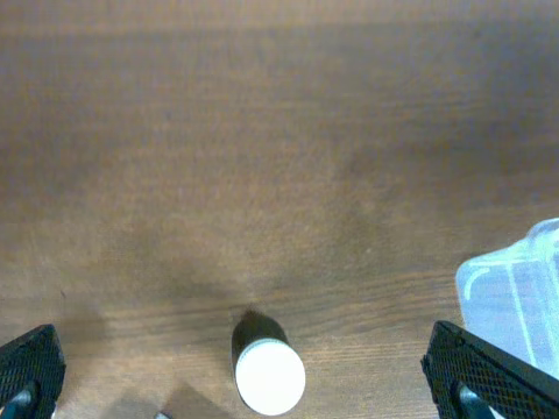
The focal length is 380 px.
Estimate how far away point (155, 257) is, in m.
0.288
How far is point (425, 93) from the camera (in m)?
0.336
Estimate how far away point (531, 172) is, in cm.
31.7
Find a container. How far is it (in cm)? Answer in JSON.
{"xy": [538, 289], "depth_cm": 28.9}
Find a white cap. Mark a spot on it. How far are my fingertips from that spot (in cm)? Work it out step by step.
Where the fingertips would meet: at (244, 344), depth ≈ 9.5 cm
White cap: at (268, 371), depth ≈ 16.4 cm
Ahead = object depth − fingertip depth = 16.4 − 9.5 = 6.9 cm
Right of the fingertips ≈ 1.0 cm
Down from the fingertips ≈ 3.7 cm
Straight-line distance = √(ahead² + right² + down²) = √(6.9² + 1.0² + 3.7²) = 7.9 cm
